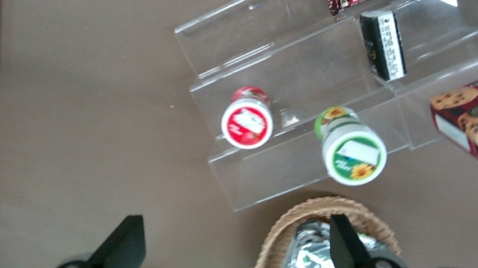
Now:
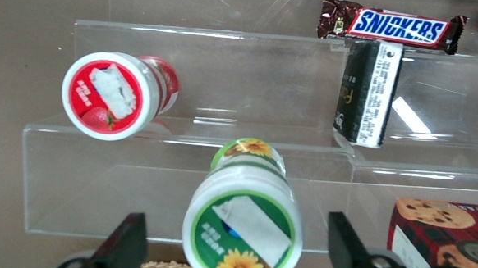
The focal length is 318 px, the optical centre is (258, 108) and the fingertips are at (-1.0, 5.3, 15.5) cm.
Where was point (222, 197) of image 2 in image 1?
[339, 146]
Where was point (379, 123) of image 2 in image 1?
[398, 62]
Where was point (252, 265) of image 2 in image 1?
[366, 168]
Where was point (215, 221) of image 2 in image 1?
[341, 157]
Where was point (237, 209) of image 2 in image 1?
[348, 147]
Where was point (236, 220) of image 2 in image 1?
[350, 152]
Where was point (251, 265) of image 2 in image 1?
[365, 168]
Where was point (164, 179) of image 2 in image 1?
[292, 152]
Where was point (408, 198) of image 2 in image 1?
[437, 95]
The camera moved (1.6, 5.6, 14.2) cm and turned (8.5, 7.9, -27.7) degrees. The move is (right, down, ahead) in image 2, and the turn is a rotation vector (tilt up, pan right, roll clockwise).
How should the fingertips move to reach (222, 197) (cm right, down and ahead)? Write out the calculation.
Same point in image 1: (339, 146)
Lens distortion: small
Corrected for the turn = (339, 146) rotated by (-8.5, -7.9, 27.7) degrees = (259, 216)
Shift in x = 259 − 222 = 37 px
Pixels from centre = 259 − 258 = 1 px
Depth = (focal length × move right − pixels from centre × move ahead) / shift = (318 × 1.6 − 1 × 14.2) / 37 = (508.8 − 14.2) / 37 = 494.6 / 37 = 13.4 cm
Right of the camera = (x − centre x) × depth / focal length = (222 − 258) × 13.4 / 318 = -1.5 cm
Down from the camera = (y − centre y) × depth / focal length = (197 − 108) × 13.4 / 318 = 3.8 cm
Offset = (right, down, depth) − fingertips = (-1.5, 3.8, 13.4) − (-1.0, 5.3, 15.5) = (-0.5, -1.5, -2.1) cm
If I closed now, would that point be between the fingertips? no
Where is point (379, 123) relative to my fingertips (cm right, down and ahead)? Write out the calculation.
Same point in image 1: (398, 62)
Lens distortion: small
Corrected for the turn = (398, 62) rotated by (-8.5, -7.9, 27.7) degrees = (344, 166)
Shift in y = 166 − 123 = 43 px
Pixels from centre = 166 − 108 = 58 px
Depth = (focal length × move down − pixels from centre × move ahead) / shift = (318 × 5.6 − 58 × 14.2) / 43 = (1780.8 − 823.6) / 43 = 957.2 / 43 = 22.3 cm
Right of the camera = (x − centre x) × depth / focal length = (379 − 258) × 22.3 / 318 = 8.5 cm
Down from the camera = (y − centre y) × depth / focal length = (123 − 108) × 22.3 / 318 = 1.1 cm
Offset = (right, down, depth) − fingertips = (8.5, 1.1, 22.3) − (-1.0, 5.3, 15.5) = (9.5, -4.2, 6.8) cm
If I closed now, would that point be between the fingertips? no
